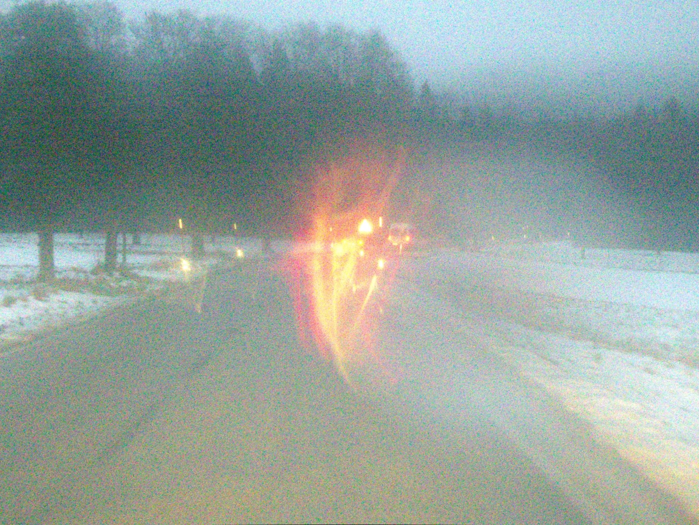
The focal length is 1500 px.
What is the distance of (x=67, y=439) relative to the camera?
11451mm

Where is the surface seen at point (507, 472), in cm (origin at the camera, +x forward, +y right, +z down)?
(993, 105, 138)

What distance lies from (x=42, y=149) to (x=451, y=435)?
31.5 m

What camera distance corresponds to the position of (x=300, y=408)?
13.5 meters

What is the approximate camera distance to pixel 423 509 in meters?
8.60

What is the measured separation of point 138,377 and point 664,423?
19.5 ft

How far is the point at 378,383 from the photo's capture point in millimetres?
15914

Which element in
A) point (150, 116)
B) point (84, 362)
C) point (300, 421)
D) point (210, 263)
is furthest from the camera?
point (210, 263)

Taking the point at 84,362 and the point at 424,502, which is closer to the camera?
the point at 424,502

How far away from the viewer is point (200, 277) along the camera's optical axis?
52427 millimetres

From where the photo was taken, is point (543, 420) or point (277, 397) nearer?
point (543, 420)

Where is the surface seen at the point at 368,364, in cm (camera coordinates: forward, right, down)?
(1780, 22, 121)

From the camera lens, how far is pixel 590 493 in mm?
9272

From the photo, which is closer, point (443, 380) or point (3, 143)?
point (443, 380)

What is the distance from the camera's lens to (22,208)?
42421 mm

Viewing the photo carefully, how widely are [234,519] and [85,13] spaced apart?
113ft

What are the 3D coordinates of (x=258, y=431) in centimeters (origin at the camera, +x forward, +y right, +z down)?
(1193, -72, 134)

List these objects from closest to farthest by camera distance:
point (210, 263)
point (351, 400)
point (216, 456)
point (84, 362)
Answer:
point (216, 456)
point (351, 400)
point (84, 362)
point (210, 263)

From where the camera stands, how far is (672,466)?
32.6 ft

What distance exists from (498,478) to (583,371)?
343 inches

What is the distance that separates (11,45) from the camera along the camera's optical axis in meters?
42.6

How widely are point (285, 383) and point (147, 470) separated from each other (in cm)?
628

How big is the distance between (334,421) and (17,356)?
8860 millimetres
